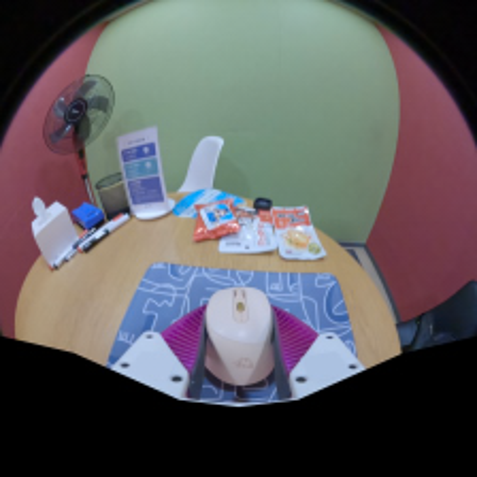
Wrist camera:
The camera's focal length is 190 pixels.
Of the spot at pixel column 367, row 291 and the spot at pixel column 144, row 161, the spot at pixel column 367, row 291 is lower.
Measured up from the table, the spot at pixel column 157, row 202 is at 3.4 cm.
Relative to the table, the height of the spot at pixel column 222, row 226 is 1.9 cm.
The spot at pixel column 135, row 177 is 9.7 cm above the table.
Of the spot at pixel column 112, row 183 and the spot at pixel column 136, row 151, the spot at pixel column 112, row 183 is lower.
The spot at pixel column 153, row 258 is 0.0 cm above the table.
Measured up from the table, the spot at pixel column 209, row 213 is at 2.8 cm.
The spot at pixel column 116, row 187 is 7.8 cm above the table.
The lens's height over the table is 21.6 cm.
